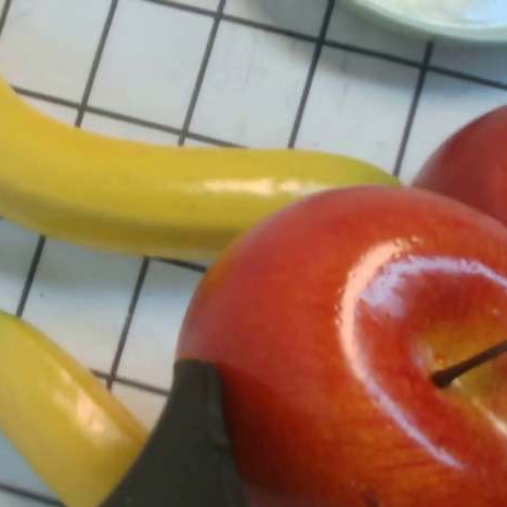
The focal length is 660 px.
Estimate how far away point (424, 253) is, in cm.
10.0
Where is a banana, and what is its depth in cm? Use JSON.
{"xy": [55, 411], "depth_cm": 21.0}
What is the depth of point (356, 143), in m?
0.256
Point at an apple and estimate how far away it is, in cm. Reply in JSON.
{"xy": [342, 318], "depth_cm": 9.6}
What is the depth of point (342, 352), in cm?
9.5
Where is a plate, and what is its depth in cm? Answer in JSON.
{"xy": [465, 21], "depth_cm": 25.1}
